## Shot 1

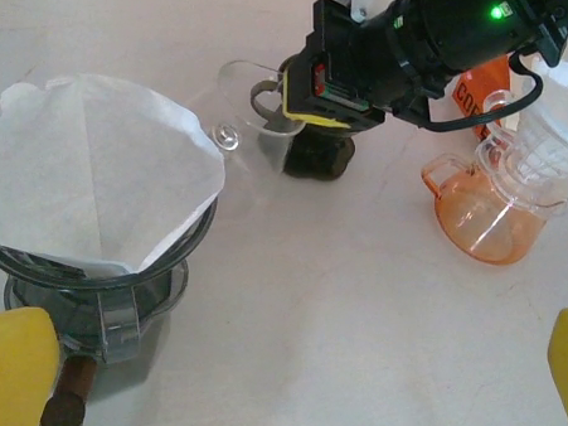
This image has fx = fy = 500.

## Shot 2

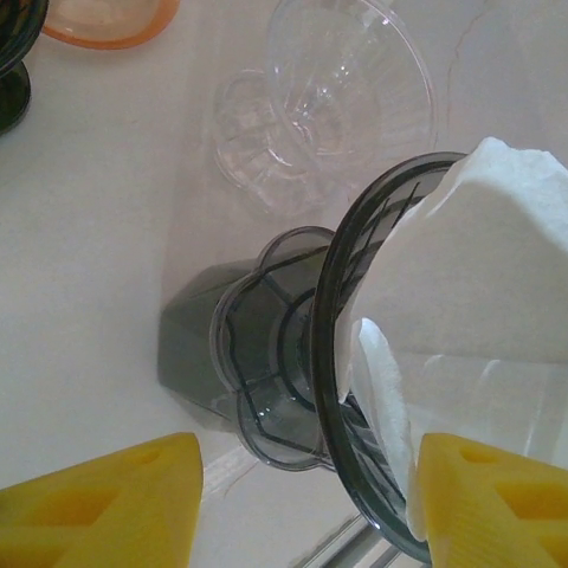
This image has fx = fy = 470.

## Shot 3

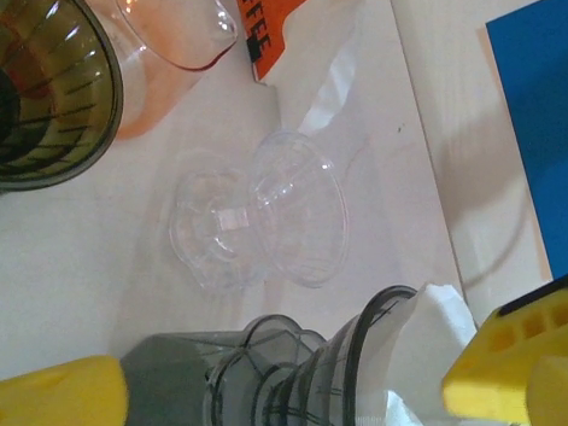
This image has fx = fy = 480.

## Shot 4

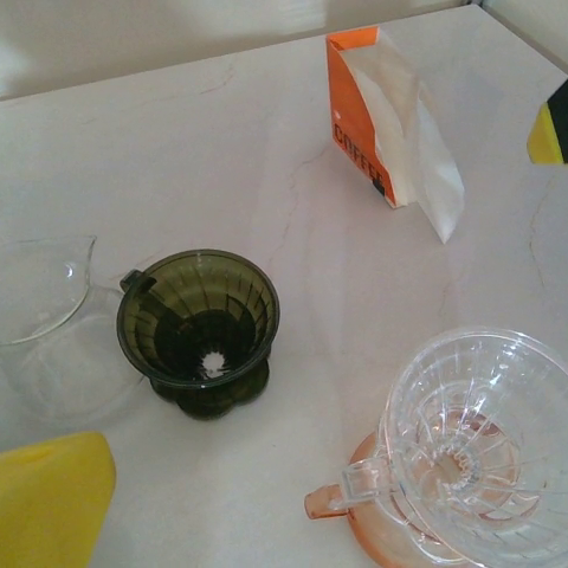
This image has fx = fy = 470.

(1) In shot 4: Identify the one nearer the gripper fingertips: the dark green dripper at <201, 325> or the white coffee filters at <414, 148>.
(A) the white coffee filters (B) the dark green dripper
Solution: (B)
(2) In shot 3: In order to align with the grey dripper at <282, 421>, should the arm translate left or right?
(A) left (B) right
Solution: (A)
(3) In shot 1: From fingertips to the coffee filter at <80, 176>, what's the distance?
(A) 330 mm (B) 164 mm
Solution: (B)
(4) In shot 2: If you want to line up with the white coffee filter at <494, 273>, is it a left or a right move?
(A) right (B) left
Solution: (A)
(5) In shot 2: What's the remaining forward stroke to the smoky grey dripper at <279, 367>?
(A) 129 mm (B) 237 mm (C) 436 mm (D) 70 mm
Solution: (D)
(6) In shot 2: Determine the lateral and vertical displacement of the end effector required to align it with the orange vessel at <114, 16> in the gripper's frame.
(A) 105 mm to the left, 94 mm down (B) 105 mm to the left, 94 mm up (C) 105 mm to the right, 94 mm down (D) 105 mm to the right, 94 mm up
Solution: (B)
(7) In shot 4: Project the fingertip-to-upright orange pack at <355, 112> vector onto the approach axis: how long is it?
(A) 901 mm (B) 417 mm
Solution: (B)
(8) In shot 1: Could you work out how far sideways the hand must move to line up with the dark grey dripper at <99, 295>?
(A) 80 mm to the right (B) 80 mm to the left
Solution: (B)
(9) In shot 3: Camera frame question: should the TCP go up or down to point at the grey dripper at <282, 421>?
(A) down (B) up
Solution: (A)
